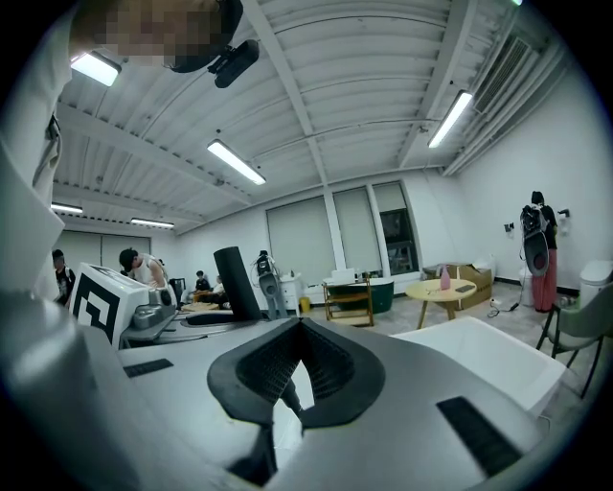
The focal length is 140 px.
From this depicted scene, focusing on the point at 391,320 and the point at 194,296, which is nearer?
the point at 391,320

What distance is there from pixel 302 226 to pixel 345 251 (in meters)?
1.077

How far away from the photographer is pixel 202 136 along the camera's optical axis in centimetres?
136.6

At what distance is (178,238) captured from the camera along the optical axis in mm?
4100

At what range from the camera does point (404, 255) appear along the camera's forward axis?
2692mm

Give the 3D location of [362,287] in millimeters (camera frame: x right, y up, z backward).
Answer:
(882, -649, -2116)

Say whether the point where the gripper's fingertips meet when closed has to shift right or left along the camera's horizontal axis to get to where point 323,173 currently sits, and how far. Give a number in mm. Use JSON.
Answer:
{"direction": "right", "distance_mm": 333}

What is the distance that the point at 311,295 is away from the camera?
9.695 feet

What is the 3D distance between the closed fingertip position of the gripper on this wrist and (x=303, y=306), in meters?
2.833

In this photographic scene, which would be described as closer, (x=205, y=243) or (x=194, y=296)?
(x=194, y=296)

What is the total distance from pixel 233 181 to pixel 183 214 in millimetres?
1923

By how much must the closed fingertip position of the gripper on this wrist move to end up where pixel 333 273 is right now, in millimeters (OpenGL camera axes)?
(405, -349, -1898)

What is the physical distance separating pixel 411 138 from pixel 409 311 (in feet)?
8.947

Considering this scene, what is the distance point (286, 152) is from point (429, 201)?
2929 mm

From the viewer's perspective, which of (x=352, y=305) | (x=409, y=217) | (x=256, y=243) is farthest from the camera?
(x=256, y=243)

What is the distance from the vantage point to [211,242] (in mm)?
3647

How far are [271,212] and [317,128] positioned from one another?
2.118m

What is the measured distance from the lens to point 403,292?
2518mm

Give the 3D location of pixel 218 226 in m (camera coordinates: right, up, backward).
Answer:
(-2.380, 0.509, -3.618)

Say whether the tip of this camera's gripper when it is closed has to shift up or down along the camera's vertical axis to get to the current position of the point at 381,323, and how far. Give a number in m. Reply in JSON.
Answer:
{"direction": "down", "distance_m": 1.060}

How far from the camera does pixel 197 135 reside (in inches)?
52.20

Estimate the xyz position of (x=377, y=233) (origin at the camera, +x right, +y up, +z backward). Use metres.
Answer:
(1.475, 0.242, -2.775)

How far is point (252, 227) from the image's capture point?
3.369 metres

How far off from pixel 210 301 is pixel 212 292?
0.310 m

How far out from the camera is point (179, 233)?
12.962ft

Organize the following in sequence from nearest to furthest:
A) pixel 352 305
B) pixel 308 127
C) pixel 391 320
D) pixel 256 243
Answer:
pixel 308 127
pixel 391 320
pixel 352 305
pixel 256 243
